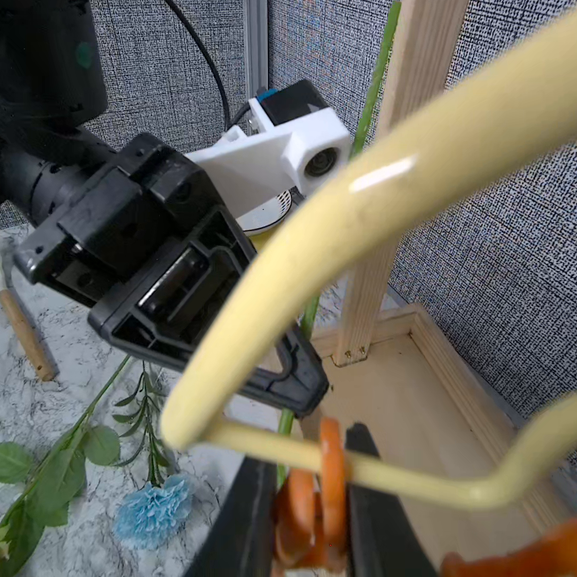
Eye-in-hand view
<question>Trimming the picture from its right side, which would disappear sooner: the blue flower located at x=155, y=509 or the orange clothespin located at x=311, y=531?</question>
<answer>the orange clothespin</answer>
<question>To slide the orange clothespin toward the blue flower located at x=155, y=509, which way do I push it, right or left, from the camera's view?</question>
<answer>left</answer>
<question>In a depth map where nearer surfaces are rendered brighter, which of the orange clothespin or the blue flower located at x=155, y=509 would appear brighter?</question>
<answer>the orange clothespin</answer>
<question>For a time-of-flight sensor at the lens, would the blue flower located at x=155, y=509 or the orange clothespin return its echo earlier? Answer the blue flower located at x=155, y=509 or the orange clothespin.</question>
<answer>the orange clothespin</answer>
